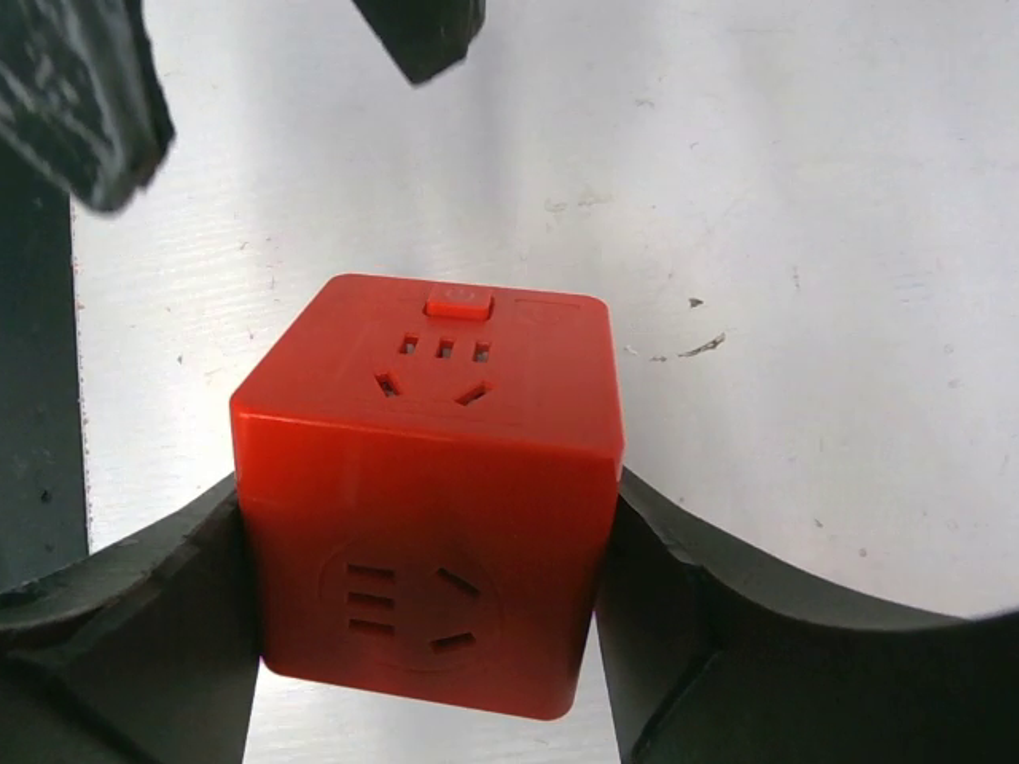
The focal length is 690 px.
teleop here, will the red cube adapter fit between the pads at 0.9 inches open? (yes/no)
Answer: No.
